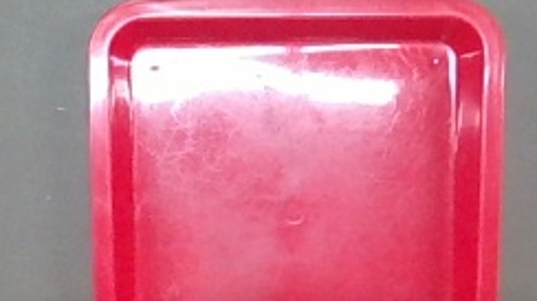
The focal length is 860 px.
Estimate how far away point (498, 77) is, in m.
0.535
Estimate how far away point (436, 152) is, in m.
0.571
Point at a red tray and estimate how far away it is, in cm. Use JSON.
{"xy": [300, 150], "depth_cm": 57.3}
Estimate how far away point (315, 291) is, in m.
0.585
